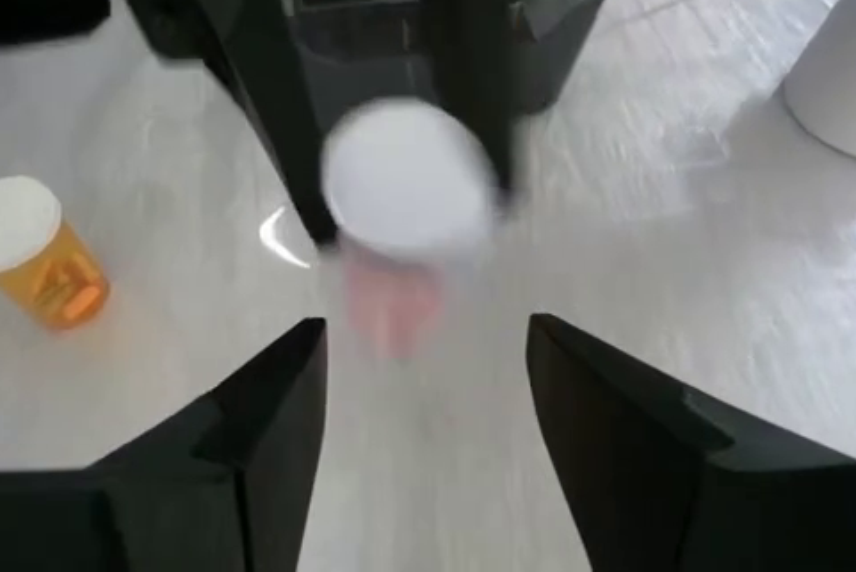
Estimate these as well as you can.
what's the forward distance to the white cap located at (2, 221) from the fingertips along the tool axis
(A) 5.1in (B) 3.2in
A
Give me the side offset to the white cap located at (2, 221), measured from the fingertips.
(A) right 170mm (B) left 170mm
B
